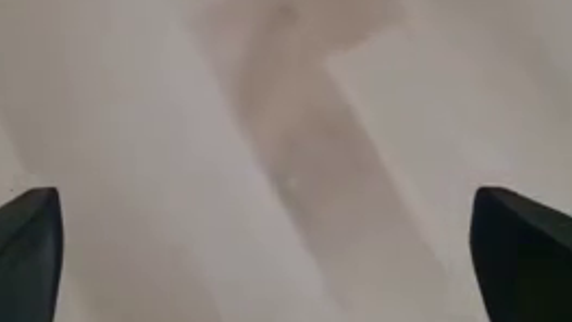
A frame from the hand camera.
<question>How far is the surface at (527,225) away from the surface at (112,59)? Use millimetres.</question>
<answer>Close to 242 millimetres.</answer>
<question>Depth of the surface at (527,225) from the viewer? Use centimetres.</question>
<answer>9.8 centimetres.</answer>
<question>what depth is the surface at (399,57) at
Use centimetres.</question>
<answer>Close to 32.7 centimetres.</answer>
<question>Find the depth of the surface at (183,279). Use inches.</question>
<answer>Maybe 11.5 inches.</answer>
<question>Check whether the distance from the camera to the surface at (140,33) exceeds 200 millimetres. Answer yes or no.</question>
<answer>Yes.</answer>
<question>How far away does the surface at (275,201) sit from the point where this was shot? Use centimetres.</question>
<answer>It's roughly 30.5 centimetres from the lens.</answer>
